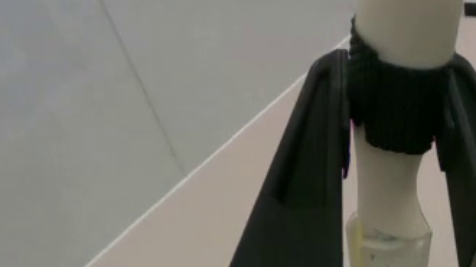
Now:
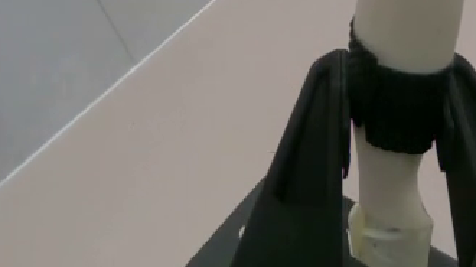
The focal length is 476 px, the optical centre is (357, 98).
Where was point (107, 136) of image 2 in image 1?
[156, 242]
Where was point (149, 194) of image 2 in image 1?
out of view
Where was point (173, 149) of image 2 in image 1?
[214, 259]
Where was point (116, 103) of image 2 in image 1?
[165, 210]
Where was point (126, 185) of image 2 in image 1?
out of view
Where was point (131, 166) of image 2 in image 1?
out of view
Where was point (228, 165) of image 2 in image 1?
out of view
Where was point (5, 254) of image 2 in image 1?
out of view
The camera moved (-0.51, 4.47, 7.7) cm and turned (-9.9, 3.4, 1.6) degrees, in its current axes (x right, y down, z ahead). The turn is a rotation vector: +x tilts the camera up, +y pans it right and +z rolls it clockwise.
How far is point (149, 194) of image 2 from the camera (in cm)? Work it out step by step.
Same point in image 1: out of view, so can't triangulate
Estimated depth ≈ 48.6 cm
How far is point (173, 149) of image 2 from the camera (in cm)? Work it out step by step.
Same point in image 1: (214, 259)
Lens distortion: small
Corrected for the turn = (214, 259) rotated by (9.9, -3.4, -1.6) degrees = (193, 178)
Disparity in y = 178 − 149 = 29 px
Pixels from centre = 178 − 98 = 80 px
Depth = (focal length × move down − pixels from centre × move ahead) / disparity = (476 × 4.47 − 80 × 7.7) / 29 = (2127.72 − 616) / 29 = 1511.72 / 29 = 52.1 cm
